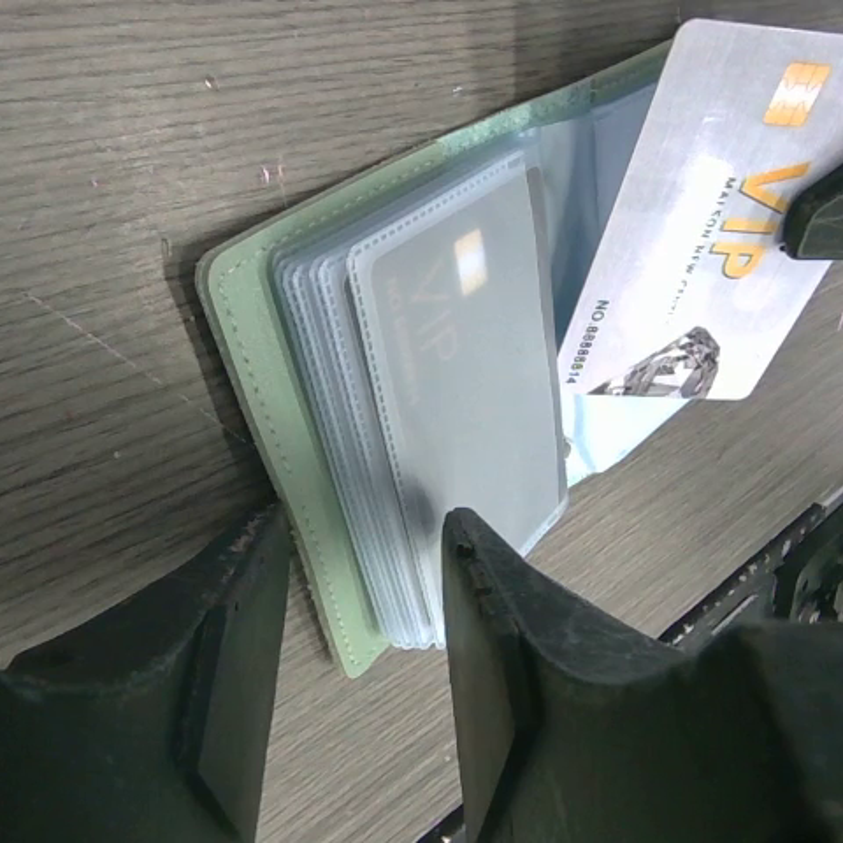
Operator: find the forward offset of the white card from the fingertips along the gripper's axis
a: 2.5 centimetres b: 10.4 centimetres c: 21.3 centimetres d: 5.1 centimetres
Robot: d
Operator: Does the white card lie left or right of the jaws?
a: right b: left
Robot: a
